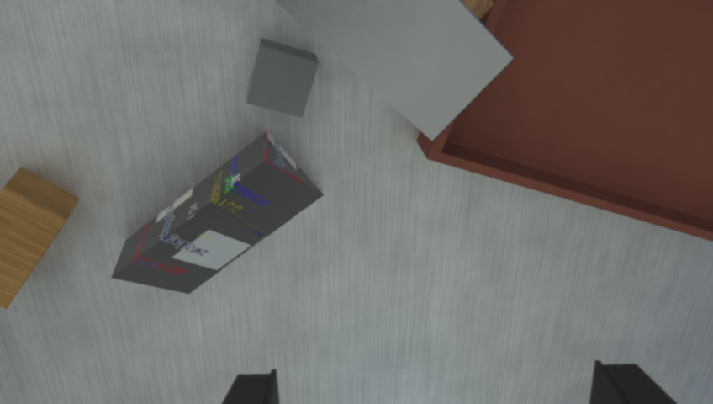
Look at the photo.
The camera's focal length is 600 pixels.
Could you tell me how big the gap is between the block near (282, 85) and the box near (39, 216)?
12 centimeters.
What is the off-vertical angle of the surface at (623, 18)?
90°.
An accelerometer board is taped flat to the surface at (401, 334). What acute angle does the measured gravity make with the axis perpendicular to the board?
0°.
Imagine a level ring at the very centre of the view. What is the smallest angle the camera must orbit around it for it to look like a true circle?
29°.
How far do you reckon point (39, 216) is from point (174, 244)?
7 centimeters.
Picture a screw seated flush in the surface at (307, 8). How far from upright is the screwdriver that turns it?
0°.
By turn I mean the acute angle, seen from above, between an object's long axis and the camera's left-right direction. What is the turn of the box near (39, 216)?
51°.
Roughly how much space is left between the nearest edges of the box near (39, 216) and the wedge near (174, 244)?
4 centimeters.
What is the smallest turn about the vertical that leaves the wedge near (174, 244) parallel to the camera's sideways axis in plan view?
36°.
